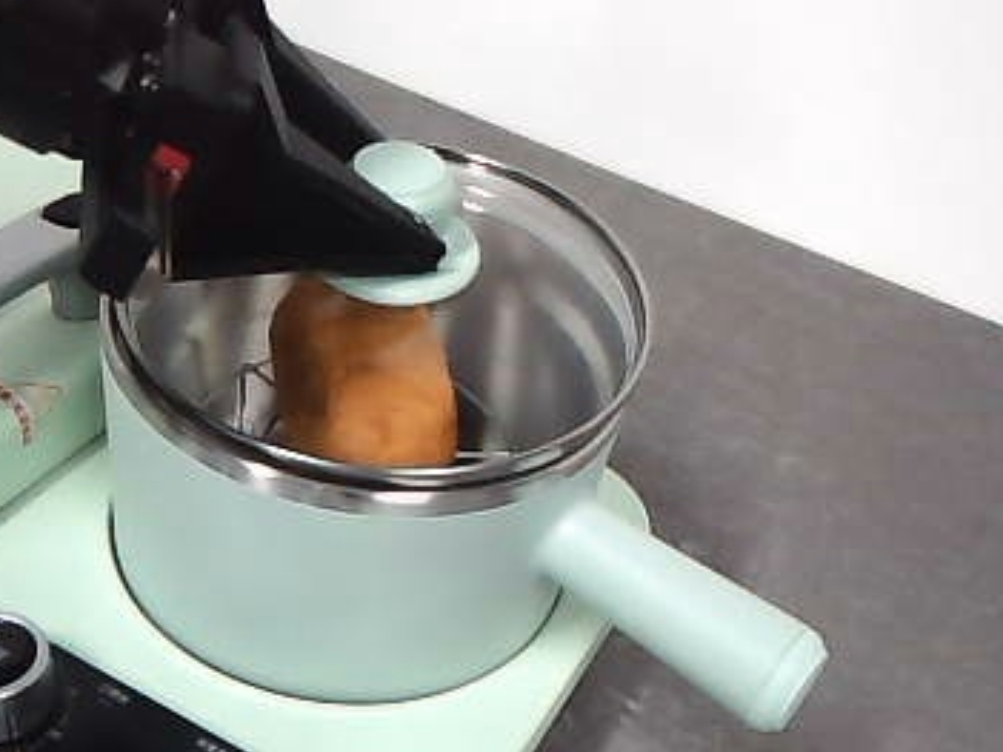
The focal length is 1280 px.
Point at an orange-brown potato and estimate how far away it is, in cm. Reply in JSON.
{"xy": [358, 370], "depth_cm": 37.1}
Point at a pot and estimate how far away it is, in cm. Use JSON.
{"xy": [327, 579], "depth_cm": 35.4}
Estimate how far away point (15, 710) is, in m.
0.348
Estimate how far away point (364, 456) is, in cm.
36.7
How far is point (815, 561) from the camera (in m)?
0.553
